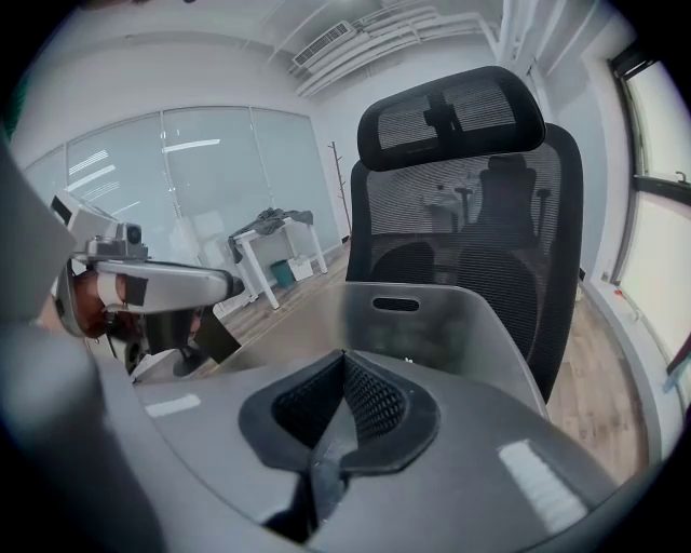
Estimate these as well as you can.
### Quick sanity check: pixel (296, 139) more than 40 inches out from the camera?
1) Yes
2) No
1) Yes

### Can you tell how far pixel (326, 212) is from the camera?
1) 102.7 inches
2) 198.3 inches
1) 102.7 inches

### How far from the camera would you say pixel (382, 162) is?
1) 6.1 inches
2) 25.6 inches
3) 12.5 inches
3) 12.5 inches

